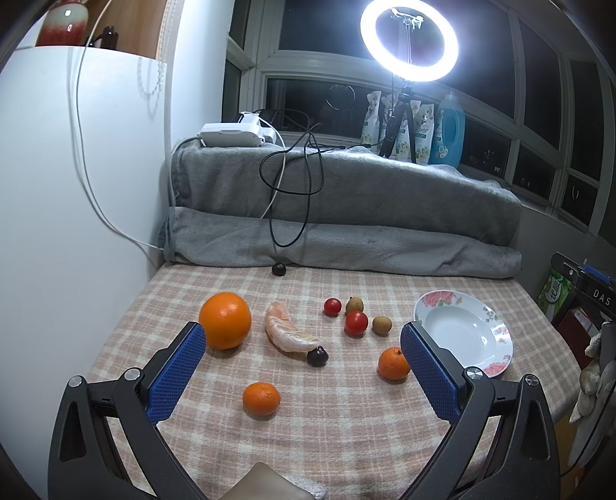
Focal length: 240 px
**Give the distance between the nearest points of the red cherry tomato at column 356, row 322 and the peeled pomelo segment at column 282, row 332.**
5 cm

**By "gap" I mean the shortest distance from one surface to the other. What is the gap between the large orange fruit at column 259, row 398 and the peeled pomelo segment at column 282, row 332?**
6 cm

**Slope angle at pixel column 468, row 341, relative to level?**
2 deg

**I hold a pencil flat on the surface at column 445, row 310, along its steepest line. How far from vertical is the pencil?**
60 deg

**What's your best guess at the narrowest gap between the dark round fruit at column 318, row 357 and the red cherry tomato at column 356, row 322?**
5 cm

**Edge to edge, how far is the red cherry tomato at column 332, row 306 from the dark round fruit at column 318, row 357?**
7 cm

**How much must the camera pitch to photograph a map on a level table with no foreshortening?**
61 deg

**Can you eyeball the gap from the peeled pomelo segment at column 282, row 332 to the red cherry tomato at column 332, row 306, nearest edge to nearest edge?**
5 cm

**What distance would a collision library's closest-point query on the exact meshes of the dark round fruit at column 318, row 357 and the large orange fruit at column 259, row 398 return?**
6 cm

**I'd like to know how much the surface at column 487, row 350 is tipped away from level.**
31 deg

